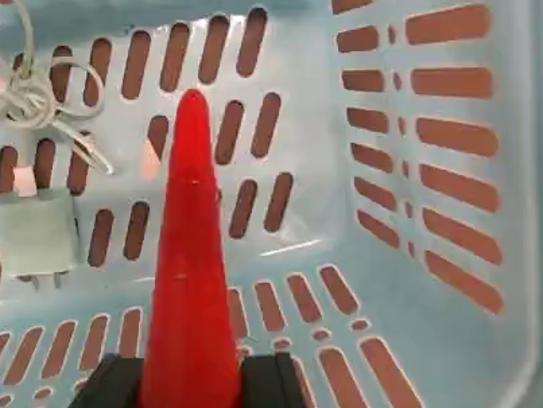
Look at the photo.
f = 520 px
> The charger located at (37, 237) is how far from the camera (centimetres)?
27.4 cm.
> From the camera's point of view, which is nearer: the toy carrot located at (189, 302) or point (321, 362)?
The toy carrot located at (189, 302).
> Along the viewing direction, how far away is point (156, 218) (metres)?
0.309 m.
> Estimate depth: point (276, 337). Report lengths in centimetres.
25.4 cm.
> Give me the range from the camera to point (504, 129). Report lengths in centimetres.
16.7 cm.
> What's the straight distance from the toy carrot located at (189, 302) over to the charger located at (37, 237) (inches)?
6.9 in.
